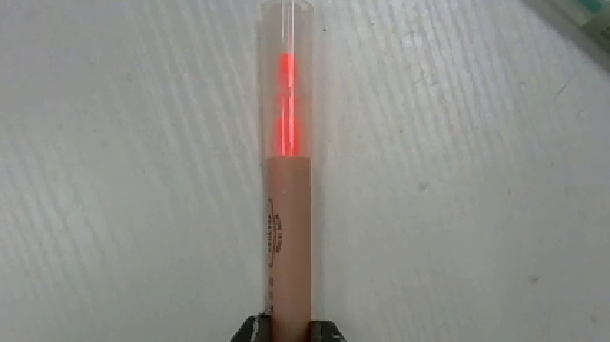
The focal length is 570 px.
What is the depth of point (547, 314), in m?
0.152
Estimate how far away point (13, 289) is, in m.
0.151
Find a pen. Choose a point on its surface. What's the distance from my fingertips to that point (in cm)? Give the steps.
Where the fingertips would meet: pixel (288, 331), depth ≈ 14.9 cm
Pen: pixel (285, 19), depth ≈ 14.5 cm
Ahead = object depth − fingertip depth = 14.5 − 14.9 = -0.4 cm
Right of the fingertips ≈ -0.1 cm
Down from the fingertips ≈ -8.1 cm
Total distance = √(ahead² + right² + down²) = √((-0.4)² + (-0.1)² + (-8.1)²) = 8.1 cm
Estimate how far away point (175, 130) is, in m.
0.148
